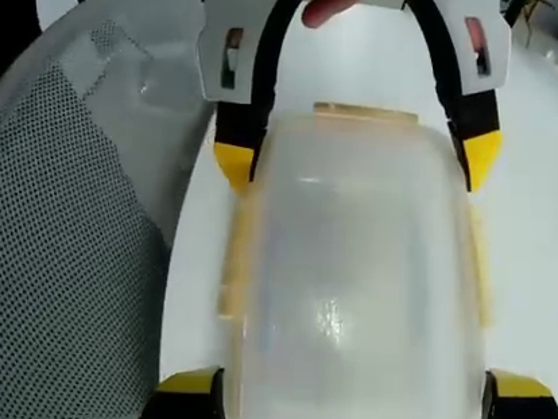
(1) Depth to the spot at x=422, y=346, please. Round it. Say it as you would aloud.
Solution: fifteen centimetres
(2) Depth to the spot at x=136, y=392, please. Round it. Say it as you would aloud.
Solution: sixteen centimetres
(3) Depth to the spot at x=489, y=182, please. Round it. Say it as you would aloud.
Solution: twenty-one centimetres
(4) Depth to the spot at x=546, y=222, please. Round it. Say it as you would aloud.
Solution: eighteen centimetres
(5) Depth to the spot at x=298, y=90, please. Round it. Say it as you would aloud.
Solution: twenty-eight centimetres
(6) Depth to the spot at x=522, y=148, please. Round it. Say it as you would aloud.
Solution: twenty-three centimetres
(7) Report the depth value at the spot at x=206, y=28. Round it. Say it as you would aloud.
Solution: nine centimetres
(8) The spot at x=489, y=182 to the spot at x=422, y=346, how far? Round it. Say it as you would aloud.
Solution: sixteen centimetres
